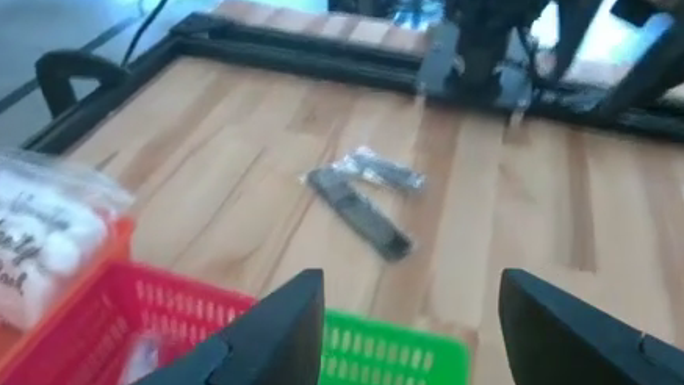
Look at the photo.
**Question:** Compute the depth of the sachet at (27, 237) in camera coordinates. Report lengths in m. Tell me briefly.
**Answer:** It's 0.320 m away.

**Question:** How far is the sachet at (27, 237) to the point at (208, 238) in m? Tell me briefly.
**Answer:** Roughly 0.130 m.

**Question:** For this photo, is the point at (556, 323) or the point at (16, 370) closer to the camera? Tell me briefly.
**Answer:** The point at (556, 323) is closer to the camera.

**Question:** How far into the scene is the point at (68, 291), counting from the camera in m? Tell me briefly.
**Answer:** The depth is 0.319 m.

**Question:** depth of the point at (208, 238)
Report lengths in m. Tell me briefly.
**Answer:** Maybe 0.418 m.

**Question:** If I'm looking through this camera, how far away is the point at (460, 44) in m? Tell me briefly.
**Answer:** It's 0.538 m away.

